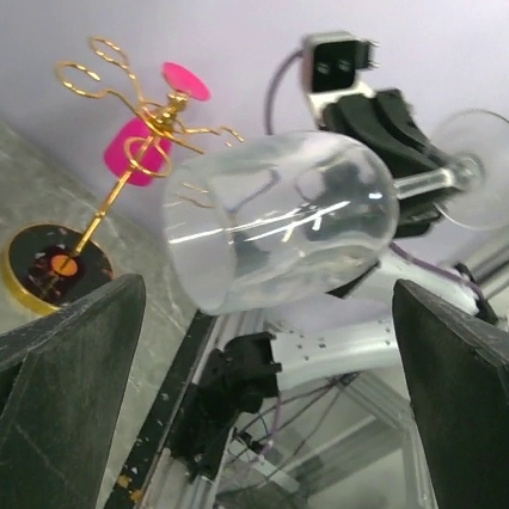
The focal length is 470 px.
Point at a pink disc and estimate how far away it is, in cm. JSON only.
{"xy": [181, 79], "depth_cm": 62.2}
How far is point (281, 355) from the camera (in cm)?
60.9
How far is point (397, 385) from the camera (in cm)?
101.5
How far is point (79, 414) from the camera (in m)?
0.114
